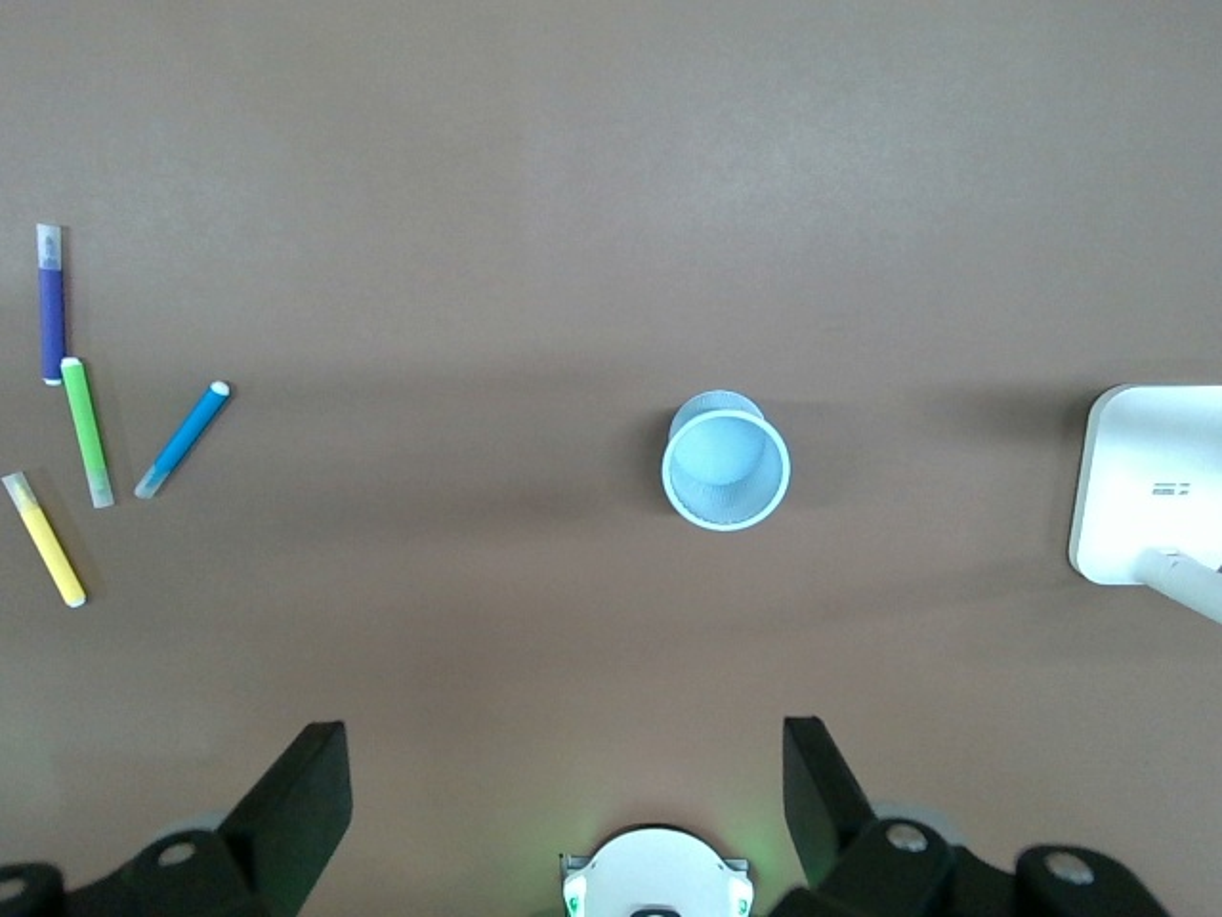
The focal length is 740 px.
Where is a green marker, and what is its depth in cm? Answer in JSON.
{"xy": [73, 371], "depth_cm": 61.7}
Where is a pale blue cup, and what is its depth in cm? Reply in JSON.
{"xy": [728, 457], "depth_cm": 61.5}
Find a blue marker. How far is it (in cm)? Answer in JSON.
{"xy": [214, 400], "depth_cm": 62.0}
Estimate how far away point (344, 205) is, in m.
0.585
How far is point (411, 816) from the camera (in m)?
0.741
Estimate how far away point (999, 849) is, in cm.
71.6
